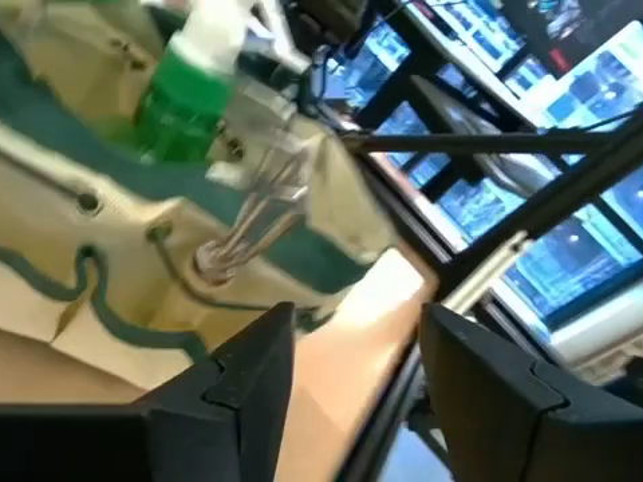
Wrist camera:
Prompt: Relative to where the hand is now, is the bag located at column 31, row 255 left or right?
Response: left

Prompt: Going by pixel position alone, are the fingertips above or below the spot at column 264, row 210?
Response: below

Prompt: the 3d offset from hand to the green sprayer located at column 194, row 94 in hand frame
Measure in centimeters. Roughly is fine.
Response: 6 cm left; 5 cm up; 8 cm forward

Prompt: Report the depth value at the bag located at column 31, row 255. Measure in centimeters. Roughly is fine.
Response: approx. 15 cm

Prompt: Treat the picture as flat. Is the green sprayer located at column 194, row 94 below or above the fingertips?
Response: above

